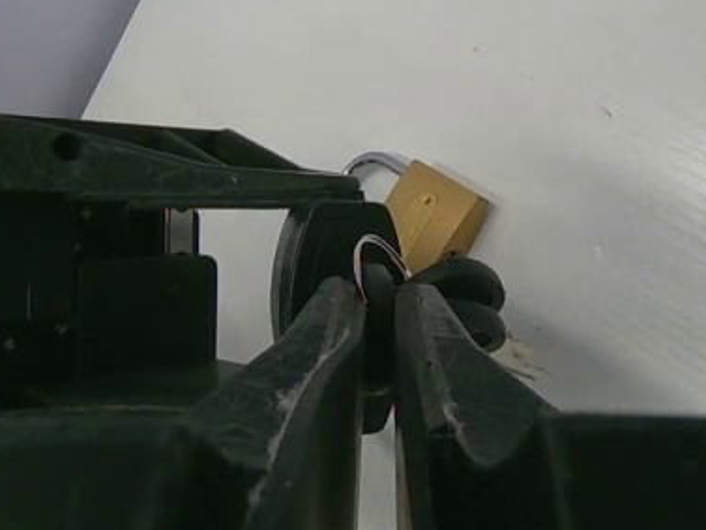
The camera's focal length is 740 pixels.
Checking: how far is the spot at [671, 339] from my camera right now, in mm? 280mm
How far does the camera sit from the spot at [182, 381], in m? 0.231m
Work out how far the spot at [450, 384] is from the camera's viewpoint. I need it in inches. 3.5in
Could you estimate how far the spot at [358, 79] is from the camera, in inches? 17.3in
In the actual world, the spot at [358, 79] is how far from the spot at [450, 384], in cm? 37.4cm
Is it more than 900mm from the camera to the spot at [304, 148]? Nope
